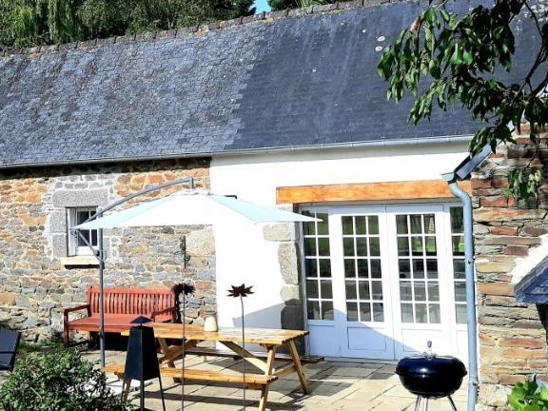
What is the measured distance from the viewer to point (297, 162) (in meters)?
11.5

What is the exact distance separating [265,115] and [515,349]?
5.13 m

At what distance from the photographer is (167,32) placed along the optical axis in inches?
570

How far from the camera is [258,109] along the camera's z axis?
40.0ft

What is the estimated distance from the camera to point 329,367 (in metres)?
11.0

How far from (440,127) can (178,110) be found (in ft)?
12.8

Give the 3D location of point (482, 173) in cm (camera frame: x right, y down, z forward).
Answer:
(186, -28, 822)

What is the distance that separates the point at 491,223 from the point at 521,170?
0.69m

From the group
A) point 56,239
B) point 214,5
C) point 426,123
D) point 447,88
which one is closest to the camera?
point 447,88

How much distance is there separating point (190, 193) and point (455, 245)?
3.22 metres

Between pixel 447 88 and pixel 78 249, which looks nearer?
pixel 447 88

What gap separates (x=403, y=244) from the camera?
11148 millimetres

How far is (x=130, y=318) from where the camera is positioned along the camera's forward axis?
1184 cm

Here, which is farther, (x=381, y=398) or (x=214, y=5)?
(x=214, y=5)

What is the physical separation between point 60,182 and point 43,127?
1.17m

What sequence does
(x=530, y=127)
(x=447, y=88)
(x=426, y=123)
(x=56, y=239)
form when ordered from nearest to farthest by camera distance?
(x=447, y=88), (x=530, y=127), (x=426, y=123), (x=56, y=239)

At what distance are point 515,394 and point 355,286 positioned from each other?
534 centimetres

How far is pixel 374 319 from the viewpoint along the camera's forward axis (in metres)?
11.4

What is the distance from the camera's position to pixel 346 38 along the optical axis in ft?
42.2

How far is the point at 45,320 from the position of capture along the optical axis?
43.0 ft

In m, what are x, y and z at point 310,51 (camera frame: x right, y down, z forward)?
(0.51, -2.22, 12.89)

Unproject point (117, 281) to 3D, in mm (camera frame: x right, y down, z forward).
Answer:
(-2277, 1103, 12596)

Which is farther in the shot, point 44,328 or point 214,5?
point 214,5
